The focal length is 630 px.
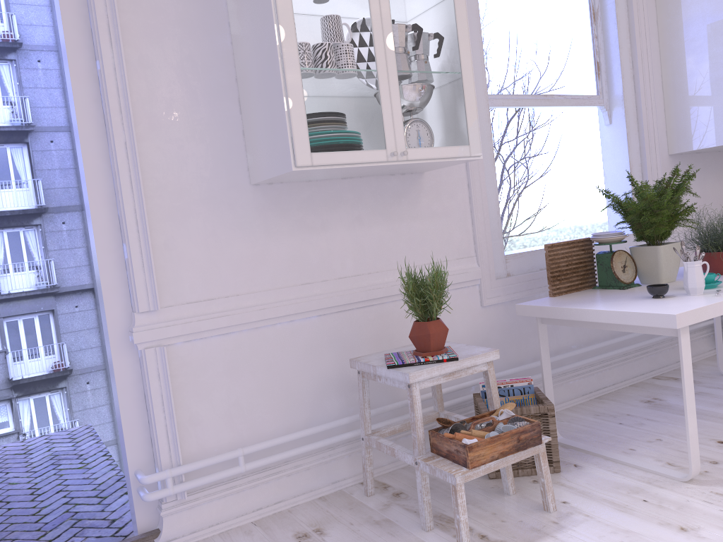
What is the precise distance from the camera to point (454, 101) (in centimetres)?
238

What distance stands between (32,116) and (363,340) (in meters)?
3.83

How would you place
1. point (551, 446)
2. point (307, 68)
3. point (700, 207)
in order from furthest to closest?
point (700, 207)
point (551, 446)
point (307, 68)

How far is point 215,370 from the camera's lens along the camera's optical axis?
2.31 metres

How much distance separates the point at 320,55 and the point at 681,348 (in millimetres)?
1575

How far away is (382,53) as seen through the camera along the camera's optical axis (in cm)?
221

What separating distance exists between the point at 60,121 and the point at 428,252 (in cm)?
373

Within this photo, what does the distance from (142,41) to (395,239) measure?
1.24 meters

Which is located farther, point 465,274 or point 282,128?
point 465,274

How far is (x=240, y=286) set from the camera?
2.36m

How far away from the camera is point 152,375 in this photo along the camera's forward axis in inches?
85.6

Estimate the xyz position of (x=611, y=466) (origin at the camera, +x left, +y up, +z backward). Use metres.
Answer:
(-0.96, -0.75, -2.40)

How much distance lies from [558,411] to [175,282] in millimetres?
1973

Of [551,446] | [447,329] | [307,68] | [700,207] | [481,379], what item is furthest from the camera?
[700,207]

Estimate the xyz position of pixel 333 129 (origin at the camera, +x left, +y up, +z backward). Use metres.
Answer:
(0.09, 0.48, -2.11)

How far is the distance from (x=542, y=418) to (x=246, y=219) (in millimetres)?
1362

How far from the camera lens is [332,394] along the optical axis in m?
2.56

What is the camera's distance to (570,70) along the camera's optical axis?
349 centimetres

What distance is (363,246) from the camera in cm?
263

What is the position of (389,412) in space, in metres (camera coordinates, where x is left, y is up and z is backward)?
(-0.12, -0.61, -2.70)

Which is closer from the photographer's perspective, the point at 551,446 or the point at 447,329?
the point at 447,329

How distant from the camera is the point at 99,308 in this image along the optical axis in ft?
17.1
